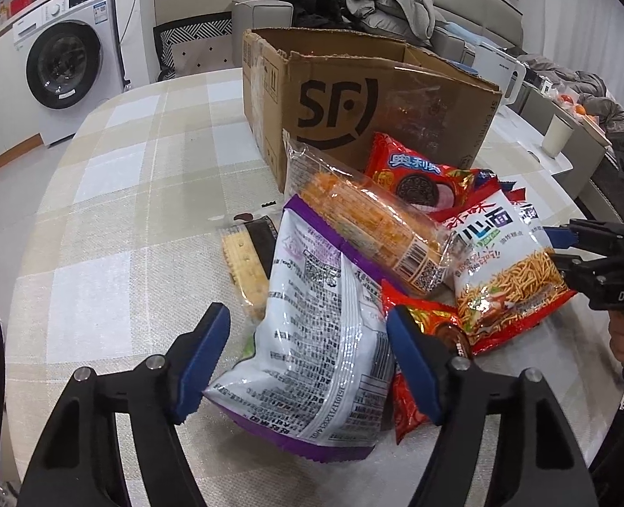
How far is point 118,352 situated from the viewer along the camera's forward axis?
15.8cm

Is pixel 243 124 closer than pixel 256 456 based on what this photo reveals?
No

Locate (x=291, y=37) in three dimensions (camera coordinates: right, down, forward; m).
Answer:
(-0.026, -0.280, 0.275)

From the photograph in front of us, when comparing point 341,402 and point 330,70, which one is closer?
point 341,402

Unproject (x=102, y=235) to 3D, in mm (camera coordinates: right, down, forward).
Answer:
(-210, -14, 215)

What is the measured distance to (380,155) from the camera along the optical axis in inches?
8.98

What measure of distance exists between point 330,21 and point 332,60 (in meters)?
1.728

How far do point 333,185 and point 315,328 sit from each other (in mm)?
104

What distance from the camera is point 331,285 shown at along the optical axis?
0.139 m

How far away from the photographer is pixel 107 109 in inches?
14.90

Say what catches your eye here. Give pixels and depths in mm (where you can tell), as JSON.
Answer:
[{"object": "open cardboard box", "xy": [360, 104], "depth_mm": 191}, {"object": "checked tablecloth", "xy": [107, 224], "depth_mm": 224}, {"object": "paper cup", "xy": [558, 135]}, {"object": "orange cracker pack", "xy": [374, 233], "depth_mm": 182}, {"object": "flat biscuit pack", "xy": [245, 264], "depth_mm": 199}]

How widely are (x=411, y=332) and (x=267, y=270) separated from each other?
12.5cm

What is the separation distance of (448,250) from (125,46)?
6.585 feet

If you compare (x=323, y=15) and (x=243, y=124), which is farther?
(x=323, y=15)

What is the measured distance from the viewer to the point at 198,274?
20.7 centimetres

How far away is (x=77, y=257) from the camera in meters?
0.196

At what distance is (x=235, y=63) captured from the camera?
1821 millimetres

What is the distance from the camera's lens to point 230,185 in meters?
0.269
